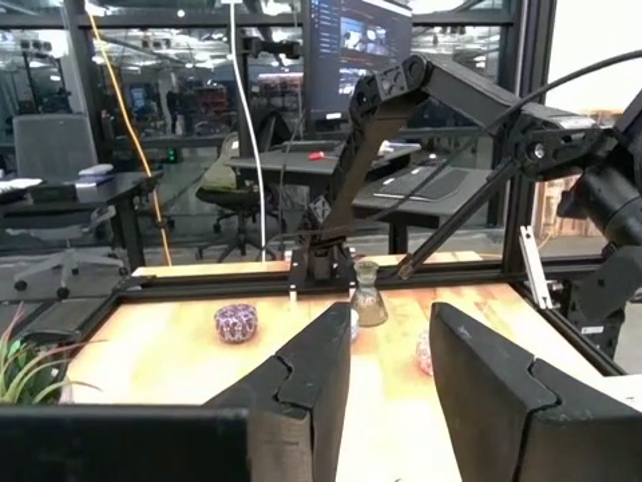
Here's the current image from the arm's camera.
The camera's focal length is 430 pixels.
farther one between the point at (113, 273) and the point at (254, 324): point at (113, 273)
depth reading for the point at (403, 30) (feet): 5.0
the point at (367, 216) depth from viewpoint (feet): 3.8
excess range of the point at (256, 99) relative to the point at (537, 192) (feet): 8.0
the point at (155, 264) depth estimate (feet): 9.5
